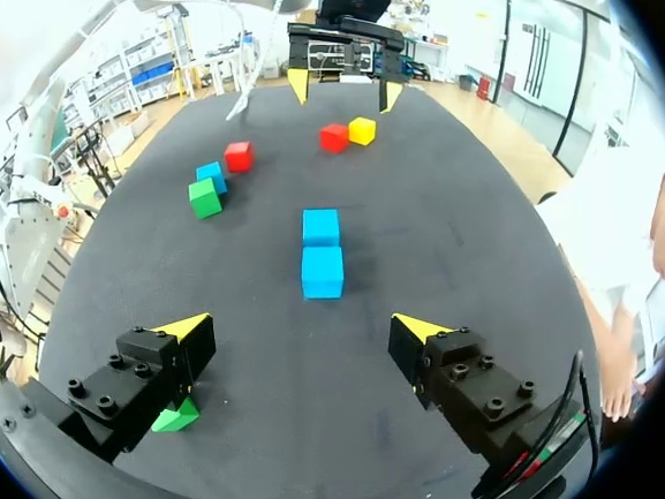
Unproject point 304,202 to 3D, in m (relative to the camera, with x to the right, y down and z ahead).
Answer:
(-0.030, -0.051, 0.261)

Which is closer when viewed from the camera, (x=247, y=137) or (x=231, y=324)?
(x=231, y=324)

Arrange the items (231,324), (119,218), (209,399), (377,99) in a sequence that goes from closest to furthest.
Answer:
(209,399) → (231,324) → (119,218) → (377,99)

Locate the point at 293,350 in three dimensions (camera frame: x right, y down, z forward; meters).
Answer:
(-0.027, 0.075, 0.167)

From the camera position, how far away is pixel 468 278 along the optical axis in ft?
0.676

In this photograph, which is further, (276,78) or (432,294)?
(276,78)

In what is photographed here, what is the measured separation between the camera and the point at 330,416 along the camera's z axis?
139mm

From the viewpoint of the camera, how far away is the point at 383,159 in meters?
0.314

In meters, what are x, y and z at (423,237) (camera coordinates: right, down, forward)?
(0.092, -0.011, 0.234)

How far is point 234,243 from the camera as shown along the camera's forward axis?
224 mm

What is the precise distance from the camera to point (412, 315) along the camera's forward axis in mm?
186

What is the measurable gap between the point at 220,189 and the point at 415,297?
243 mm

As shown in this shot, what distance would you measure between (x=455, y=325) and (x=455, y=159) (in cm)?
26.5

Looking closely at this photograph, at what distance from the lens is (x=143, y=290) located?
0.184 m

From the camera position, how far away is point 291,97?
1.539ft

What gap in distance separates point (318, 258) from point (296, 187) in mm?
128

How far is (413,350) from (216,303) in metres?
0.163

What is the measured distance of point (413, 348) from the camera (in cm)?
8.5

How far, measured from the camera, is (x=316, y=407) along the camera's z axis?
14.3 cm

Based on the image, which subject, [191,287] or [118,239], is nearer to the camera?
[191,287]

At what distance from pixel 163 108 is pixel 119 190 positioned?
382.8 centimetres

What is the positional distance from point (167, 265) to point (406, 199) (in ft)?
0.878

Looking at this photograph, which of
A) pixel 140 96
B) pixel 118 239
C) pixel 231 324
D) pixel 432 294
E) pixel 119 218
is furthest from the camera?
pixel 140 96
